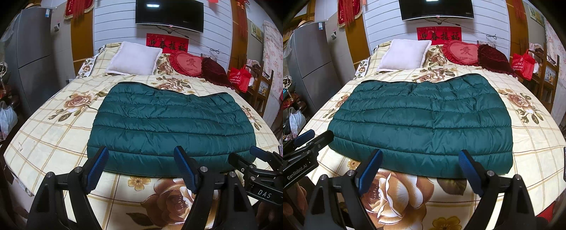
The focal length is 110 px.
Seen from the camera, the jacket @ (168, 123) lies at a depth of 20.8 cm.
Between point (128, 197) and point (160, 85), the more distant from the lens is point (160, 85).
The 3D distance between point (178, 189) and the jacket @ (168, 123) comes to 14.1 cm.
